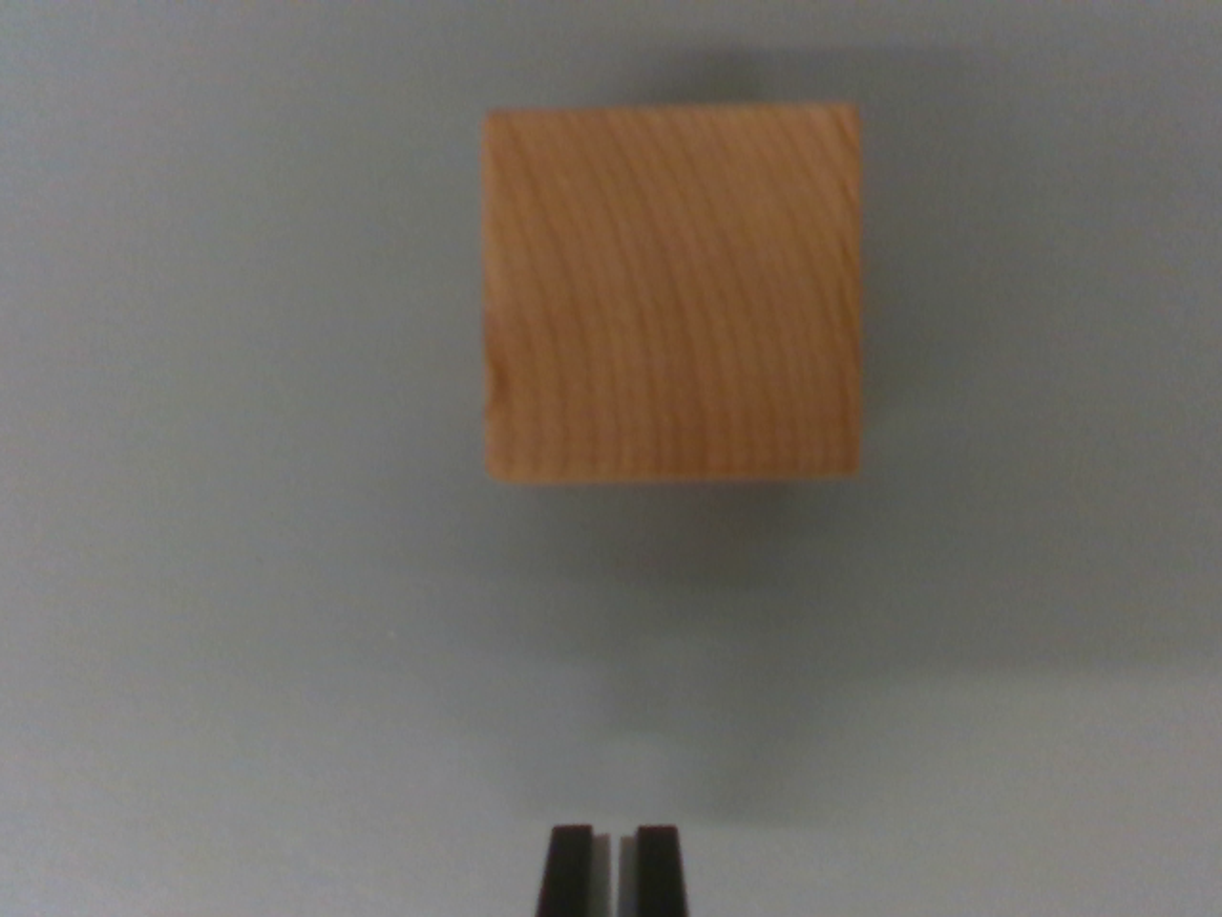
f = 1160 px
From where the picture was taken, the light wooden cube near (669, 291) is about 13 centimeters away.
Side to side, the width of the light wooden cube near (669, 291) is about 4 centimeters.
